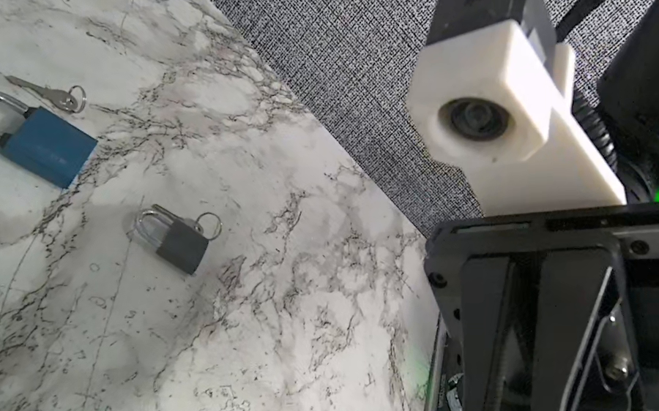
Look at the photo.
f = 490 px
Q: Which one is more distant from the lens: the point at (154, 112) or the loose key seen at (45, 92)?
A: The point at (154, 112) lies farther out.
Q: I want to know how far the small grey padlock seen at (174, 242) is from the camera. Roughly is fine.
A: Its depth is about 359 mm.
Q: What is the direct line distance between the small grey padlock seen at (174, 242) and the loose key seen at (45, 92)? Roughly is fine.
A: Roughly 135 mm.
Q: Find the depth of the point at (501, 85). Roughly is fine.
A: 119 mm.
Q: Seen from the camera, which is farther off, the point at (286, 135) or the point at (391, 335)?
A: Farther: the point at (286, 135)
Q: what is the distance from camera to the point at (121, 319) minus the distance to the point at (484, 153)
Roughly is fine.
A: 167 mm farther.
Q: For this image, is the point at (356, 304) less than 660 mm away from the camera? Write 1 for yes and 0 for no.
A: 1
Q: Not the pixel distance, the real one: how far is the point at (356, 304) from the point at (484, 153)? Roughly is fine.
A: They're about 352 mm apart.
